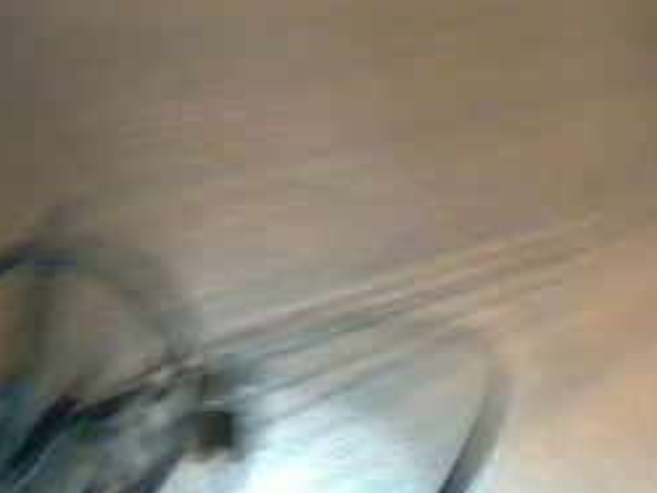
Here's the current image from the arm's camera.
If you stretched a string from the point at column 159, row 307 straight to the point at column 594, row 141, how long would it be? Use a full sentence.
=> As the crow flies, the point at column 159, row 307 to the point at column 594, row 141 is 29 cm.
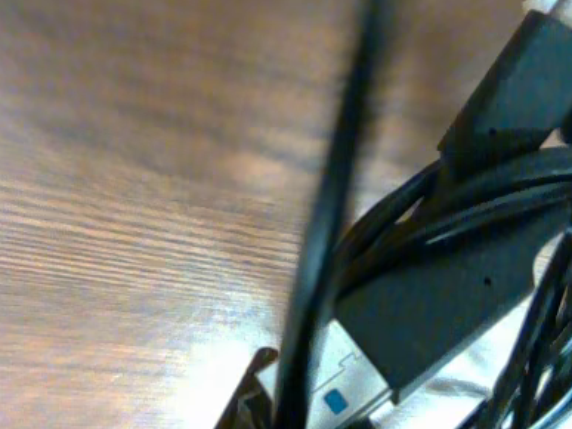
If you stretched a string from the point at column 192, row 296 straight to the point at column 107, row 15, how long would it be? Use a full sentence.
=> As the crow flies, the point at column 192, row 296 to the point at column 107, row 15 is 7 cm.
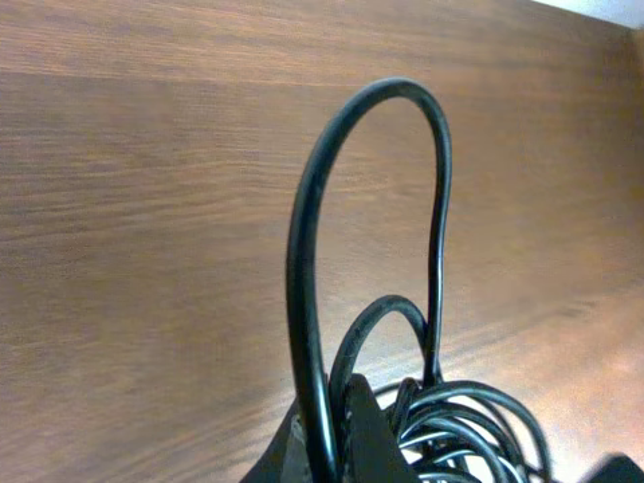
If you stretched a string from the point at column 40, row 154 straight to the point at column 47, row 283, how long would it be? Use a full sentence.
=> As the crow flies, the point at column 40, row 154 to the point at column 47, row 283 is 8 cm.
